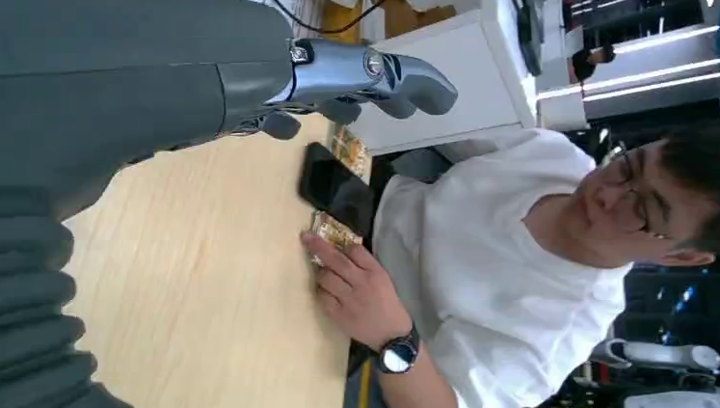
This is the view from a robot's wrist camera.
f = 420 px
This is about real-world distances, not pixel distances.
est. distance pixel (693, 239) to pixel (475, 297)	28.0 centimeters
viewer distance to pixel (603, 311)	63.4 centimeters
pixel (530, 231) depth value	65.9 centimeters
